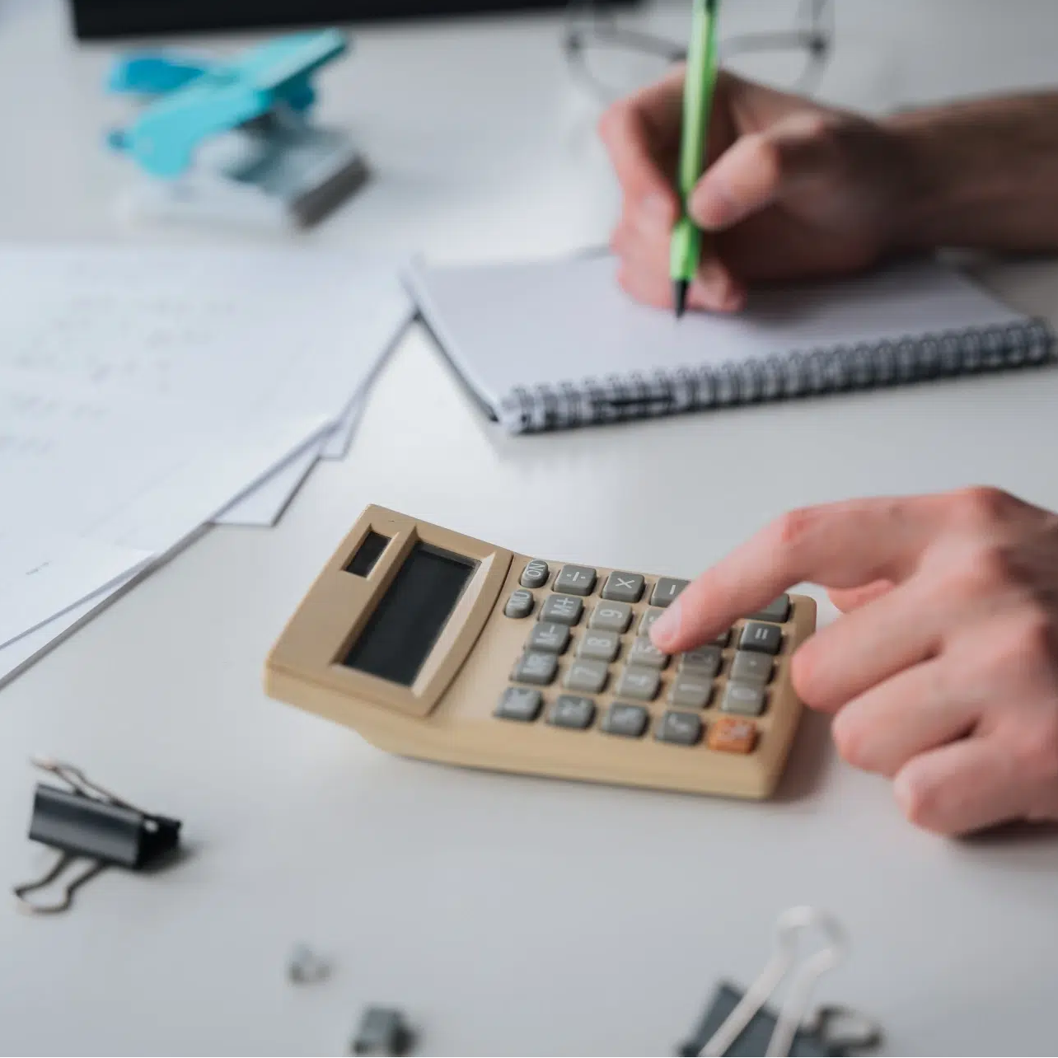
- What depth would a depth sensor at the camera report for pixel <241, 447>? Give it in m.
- 0.655m
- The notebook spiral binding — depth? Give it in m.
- 0.665m
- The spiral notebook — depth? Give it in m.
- 0.682m
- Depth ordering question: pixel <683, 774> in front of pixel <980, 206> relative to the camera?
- Yes
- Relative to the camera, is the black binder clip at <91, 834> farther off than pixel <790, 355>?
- No
